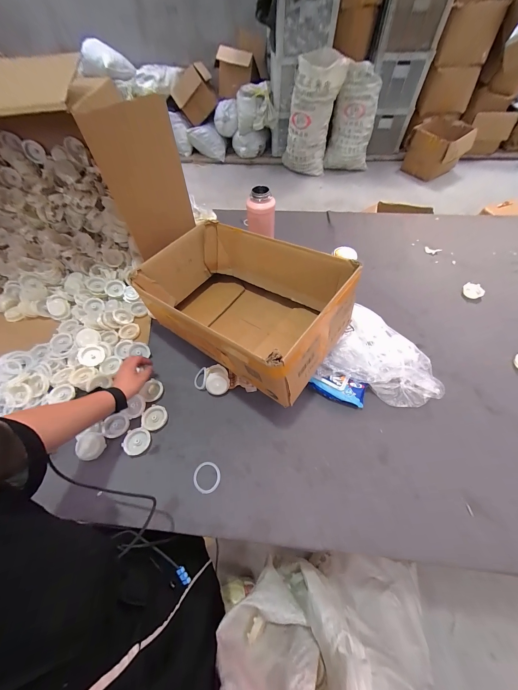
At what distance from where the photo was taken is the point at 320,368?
640mm

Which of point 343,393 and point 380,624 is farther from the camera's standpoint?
point 380,624

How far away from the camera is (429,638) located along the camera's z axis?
2.872 feet

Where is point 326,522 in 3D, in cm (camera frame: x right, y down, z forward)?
(13.1, 34.5, 47.6)

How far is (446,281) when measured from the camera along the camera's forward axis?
2.844 ft

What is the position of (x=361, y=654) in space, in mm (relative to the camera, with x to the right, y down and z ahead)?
(210, 639, 504)

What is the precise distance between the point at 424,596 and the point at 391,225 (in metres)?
1.489

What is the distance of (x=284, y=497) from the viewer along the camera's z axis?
50.9 cm

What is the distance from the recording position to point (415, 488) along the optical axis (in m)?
0.515

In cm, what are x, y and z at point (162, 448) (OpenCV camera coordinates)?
(-22.2, 23.8, 56.2)

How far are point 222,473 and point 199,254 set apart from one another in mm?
625

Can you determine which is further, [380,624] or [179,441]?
[380,624]

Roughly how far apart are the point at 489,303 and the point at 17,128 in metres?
1.581

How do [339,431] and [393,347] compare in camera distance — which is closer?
[339,431]

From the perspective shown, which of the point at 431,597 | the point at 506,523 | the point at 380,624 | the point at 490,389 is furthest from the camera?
the point at 431,597

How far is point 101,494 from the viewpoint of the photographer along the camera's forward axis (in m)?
0.518

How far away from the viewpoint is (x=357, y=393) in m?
0.606

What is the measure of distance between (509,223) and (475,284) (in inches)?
19.60

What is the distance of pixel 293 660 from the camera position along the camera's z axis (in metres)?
0.495

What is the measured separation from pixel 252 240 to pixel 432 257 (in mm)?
734

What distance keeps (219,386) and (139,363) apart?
0.672 feet

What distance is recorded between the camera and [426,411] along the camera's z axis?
0.603m

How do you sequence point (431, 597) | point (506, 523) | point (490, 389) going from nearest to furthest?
point (506, 523) → point (490, 389) → point (431, 597)
